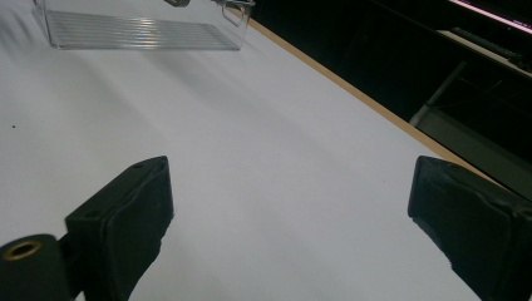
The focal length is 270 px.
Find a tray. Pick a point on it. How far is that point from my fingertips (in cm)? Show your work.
Where the fingertips would meet: at (287, 166), depth: about 11.2 cm
Tray: at (141, 29), depth: about 37.2 cm
Ahead = object depth - fingertip depth = 37.2 - 11.2 = 26.0 cm
Right of the fingertips: about -17.9 cm
Down from the fingertips: about -17.2 cm
Total distance = sqrt(ahead^2 + right^2 + down^2) = sqrt(26.0^2 + (-17.9)^2 + (-17.2)^2) = 35.9 cm
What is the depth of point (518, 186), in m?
1.40
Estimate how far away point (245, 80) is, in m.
0.36
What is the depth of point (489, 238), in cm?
6.4
